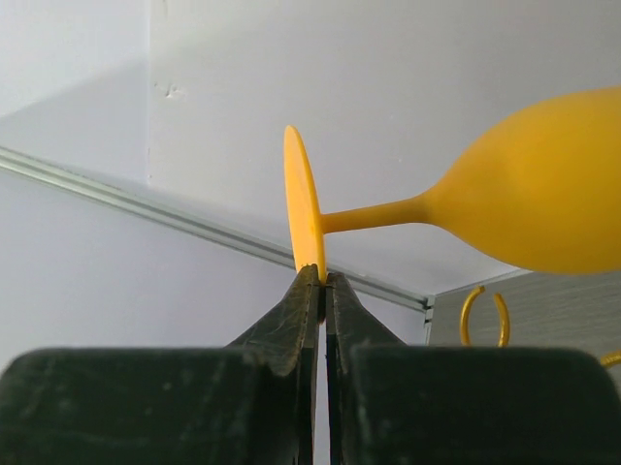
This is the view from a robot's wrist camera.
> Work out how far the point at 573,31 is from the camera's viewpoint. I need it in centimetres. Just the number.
29.4
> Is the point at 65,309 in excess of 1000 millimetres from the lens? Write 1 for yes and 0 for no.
0
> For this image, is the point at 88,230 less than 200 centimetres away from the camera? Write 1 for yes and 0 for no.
1
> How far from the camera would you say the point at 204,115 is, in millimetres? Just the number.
511
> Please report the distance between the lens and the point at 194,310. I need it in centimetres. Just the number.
77.7
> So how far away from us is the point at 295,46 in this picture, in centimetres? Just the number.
37.9
